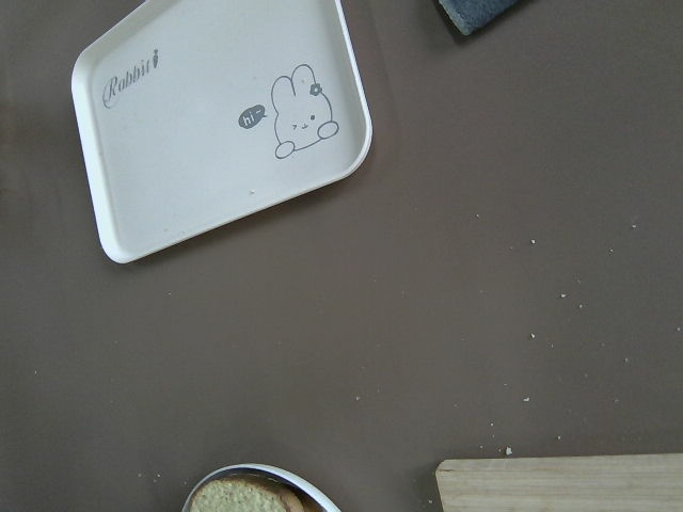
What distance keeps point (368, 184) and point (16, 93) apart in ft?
1.572

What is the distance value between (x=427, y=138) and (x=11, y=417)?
1.996 feet

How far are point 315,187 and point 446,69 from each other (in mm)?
122

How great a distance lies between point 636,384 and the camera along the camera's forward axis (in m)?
0.279

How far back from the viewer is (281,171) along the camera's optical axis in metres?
0.392

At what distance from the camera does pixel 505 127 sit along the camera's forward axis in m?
0.310

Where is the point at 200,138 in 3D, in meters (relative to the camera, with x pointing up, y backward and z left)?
(0.102, -0.434, 0.126)

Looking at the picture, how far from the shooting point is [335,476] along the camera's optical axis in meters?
0.379

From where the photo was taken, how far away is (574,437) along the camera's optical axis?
296mm

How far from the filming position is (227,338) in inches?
16.86

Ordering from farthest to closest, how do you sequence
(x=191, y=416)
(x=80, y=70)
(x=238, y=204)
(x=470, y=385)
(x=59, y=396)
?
(x=59, y=396), (x=80, y=70), (x=191, y=416), (x=238, y=204), (x=470, y=385)

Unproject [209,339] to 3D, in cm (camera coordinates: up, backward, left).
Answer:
(-7.6, -43.9, 11.8)

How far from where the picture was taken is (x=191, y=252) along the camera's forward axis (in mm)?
447

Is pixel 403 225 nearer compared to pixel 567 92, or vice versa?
pixel 567 92

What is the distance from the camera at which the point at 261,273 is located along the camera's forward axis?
407mm

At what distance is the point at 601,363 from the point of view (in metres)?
0.288

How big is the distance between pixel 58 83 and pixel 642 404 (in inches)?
23.97

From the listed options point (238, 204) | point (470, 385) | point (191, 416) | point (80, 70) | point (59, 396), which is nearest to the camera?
point (470, 385)

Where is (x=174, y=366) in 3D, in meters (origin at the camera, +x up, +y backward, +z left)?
(-0.105, -0.462, 0.158)

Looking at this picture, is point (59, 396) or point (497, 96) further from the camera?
point (59, 396)

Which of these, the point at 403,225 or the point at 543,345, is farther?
the point at 403,225

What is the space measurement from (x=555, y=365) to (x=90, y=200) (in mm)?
466

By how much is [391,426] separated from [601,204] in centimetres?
20.3
